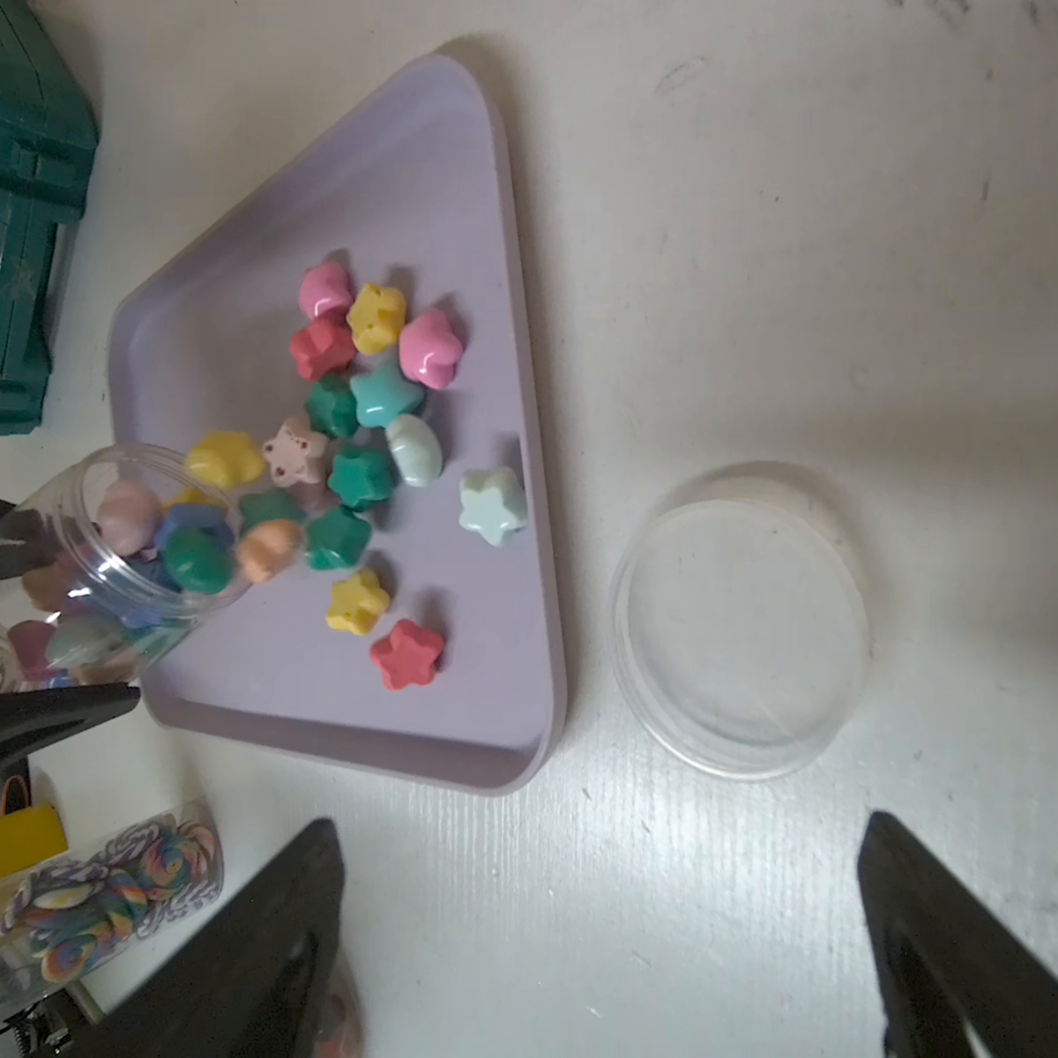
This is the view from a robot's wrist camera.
Operator: Please state which is bigger in real life, the pink candy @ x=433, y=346 or the lid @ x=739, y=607.
Robot: The lid.
Operator: Right or left: which way would the lid need to move to be horizontally centred in the frame?
Robot: Left.
Operator: When the jar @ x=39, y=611 is moved to the lilac tray @ x=391, y=196, does it go right or left in the photo?
Robot: Right.
Operator: Where the pink candy is the reference, is the jar right or left of it in the photo?
Robot: Left.
Operator: The lilac tray @ x=391, y=196 is the goal: which vertical direction on screen gets the jar there?
Robot: Up.
Operator: Judging by the image, which way, down or up, should the jar go to reach the pink candy?
Robot: Up.
Operator: Which direction in the image, down or up, should the lid be moved toward the lilac tray @ x=391, y=196?
Robot: Up.
